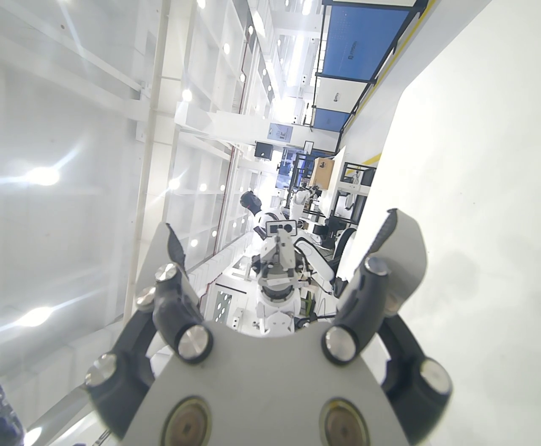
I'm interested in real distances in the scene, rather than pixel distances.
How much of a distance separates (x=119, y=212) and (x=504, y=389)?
4.059 meters

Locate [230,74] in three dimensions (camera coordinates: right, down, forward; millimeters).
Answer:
(-1181, -2888, 4033)

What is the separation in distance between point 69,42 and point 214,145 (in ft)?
7.897

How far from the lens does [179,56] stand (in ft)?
9.342

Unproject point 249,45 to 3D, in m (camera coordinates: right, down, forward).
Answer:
(-0.825, -3.793, 4.371)

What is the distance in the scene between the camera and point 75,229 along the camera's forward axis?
2559 mm

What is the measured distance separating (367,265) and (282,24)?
616.3 cm

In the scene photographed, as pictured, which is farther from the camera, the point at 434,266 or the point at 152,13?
the point at 152,13

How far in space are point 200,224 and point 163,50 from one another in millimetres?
3206

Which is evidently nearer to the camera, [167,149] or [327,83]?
[167,149]

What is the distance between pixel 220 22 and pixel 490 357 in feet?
16.554

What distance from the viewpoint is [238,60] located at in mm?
4103

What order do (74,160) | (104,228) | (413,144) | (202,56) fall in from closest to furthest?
1. (413,144)
2. (74,160)
3. (104,228)
4. (202,56)

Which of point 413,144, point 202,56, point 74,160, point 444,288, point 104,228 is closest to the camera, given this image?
point 444,288

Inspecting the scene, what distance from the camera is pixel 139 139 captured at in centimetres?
308.3

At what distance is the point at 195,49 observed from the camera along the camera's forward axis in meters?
3.227

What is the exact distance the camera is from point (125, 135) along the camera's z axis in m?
2.886

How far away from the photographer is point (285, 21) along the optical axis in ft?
14.389

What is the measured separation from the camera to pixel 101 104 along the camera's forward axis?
254.2cm

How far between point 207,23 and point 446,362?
4734 mm

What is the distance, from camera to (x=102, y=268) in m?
2.978

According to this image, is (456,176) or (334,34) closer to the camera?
(456,176)

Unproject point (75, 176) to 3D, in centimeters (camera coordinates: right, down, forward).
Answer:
(-272.7, -42.3, 244.1)
